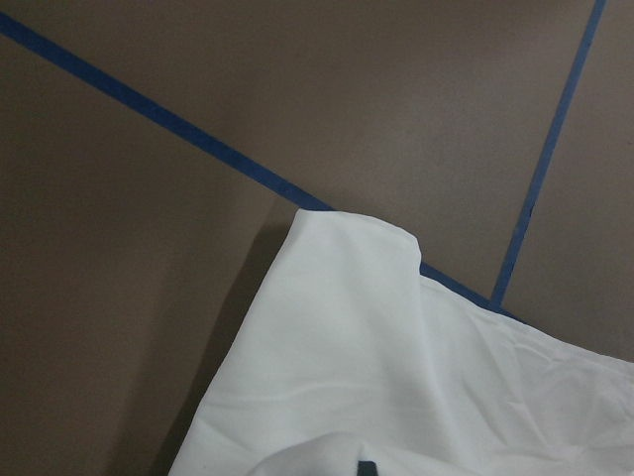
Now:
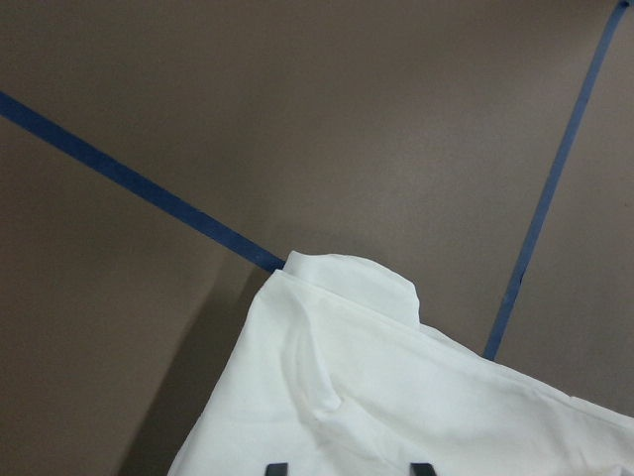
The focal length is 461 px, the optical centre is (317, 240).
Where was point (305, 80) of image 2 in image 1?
out of view
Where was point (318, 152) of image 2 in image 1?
out of view
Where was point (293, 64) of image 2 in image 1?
out of view
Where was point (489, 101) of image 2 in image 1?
out of view
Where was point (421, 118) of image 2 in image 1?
out of view
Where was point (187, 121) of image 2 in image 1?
out of view
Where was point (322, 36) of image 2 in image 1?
out of view
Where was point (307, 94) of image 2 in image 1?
out of view
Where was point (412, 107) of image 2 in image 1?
out of view
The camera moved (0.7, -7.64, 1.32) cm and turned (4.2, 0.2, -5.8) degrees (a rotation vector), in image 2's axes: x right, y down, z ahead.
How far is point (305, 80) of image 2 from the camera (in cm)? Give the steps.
Same point in image 1: out of view, so can't triangulate
Depth ≈ 29.5 cm
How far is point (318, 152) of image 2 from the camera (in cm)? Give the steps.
Same point in image 1: out of view, so can't triangulate
Depth ≈ 29.1 cm
